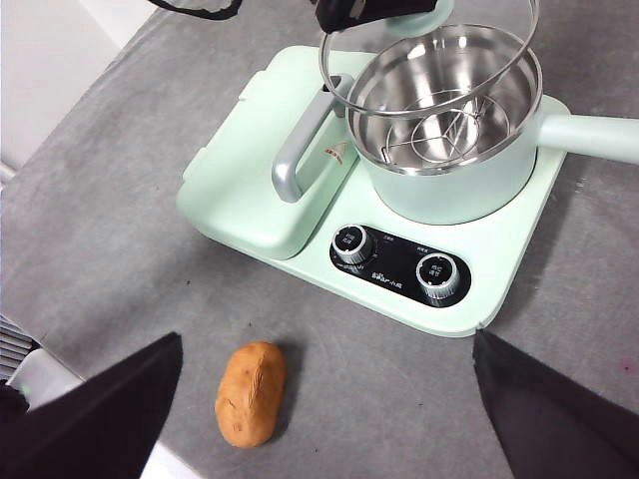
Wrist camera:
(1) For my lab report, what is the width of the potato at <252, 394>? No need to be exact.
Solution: 6 cm
